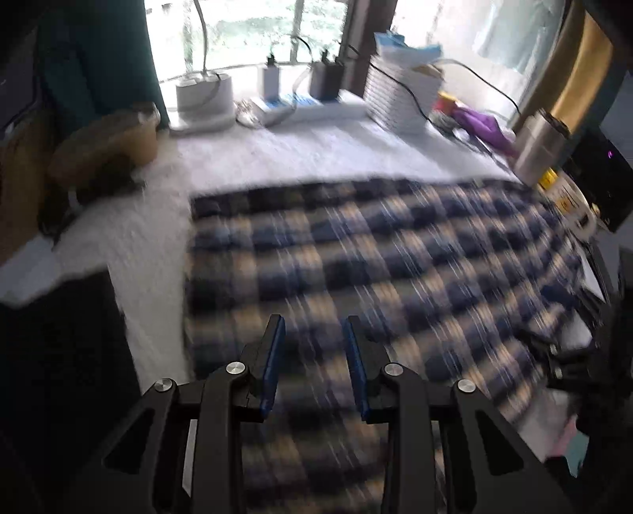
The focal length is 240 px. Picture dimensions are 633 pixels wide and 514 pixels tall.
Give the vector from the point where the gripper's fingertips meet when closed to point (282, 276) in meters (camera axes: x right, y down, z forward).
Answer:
(-0.023, -0.025, 0.040)

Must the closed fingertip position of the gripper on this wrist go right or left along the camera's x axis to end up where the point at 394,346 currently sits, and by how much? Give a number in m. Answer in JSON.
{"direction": "right", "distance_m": 0.054}

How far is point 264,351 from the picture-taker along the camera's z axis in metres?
0.088

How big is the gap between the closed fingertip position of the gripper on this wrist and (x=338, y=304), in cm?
3.8

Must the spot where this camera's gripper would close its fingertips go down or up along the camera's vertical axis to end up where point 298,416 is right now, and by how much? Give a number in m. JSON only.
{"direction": "down", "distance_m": 0.056}

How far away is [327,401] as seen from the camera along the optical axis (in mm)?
130

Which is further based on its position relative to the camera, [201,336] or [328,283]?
[328,283]

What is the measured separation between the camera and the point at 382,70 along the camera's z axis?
0.911 feet

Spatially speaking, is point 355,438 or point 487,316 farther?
point 487,316

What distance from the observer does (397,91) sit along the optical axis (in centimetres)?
28.6

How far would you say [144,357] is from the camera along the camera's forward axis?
128mm

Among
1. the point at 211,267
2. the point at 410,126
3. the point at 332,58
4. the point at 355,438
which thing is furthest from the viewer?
the point at 410,126

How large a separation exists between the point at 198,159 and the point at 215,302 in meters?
0.191

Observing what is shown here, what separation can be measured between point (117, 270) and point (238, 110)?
311 millimetres

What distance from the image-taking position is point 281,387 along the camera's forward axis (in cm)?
13.1

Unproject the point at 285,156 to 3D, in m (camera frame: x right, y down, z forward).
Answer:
(-0.035, -0.124, 0.266)

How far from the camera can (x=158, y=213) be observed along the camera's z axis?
0.639ft

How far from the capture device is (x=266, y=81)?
284mm

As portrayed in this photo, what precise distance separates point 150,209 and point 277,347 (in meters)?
0.199

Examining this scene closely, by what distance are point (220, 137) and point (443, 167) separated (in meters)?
0.320

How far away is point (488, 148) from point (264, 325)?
53.5 cm

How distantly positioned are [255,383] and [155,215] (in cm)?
19.8

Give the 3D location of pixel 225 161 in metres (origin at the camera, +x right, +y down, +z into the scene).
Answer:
(-0.103, -0.115, 0.249)

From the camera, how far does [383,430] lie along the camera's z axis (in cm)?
12.0

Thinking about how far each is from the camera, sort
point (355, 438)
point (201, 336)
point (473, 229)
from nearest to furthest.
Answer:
point (355, 438), point (201, 336), point (473, 229)

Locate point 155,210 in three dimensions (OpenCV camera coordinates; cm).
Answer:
(-15.6, -5.1, 19.7)

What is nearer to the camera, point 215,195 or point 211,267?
point 211,267
